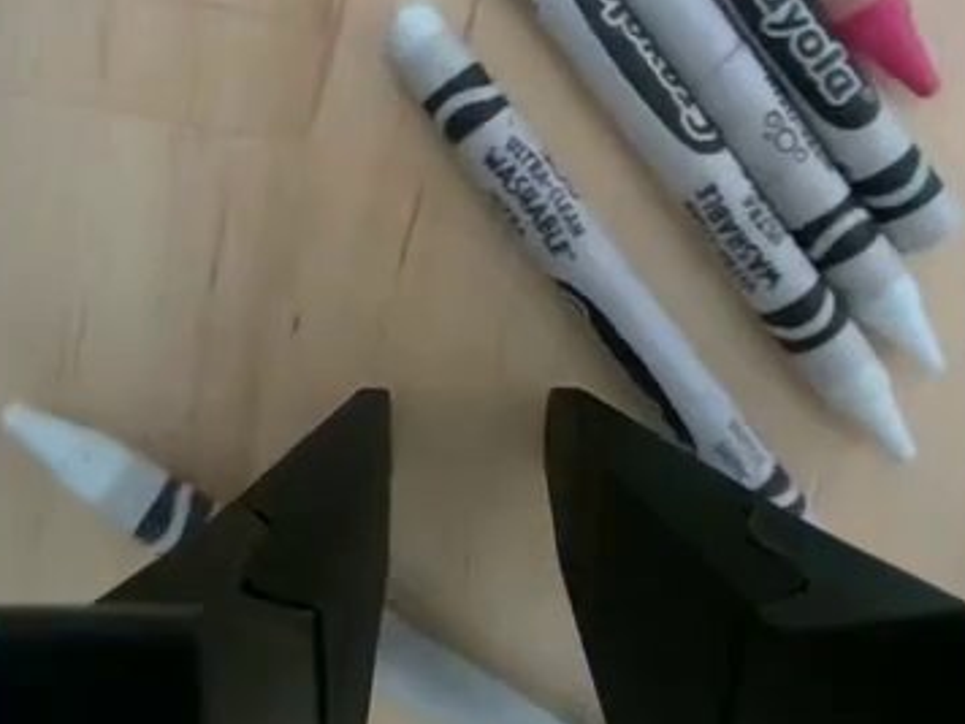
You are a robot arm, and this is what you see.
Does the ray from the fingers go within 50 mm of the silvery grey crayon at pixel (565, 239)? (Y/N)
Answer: Y
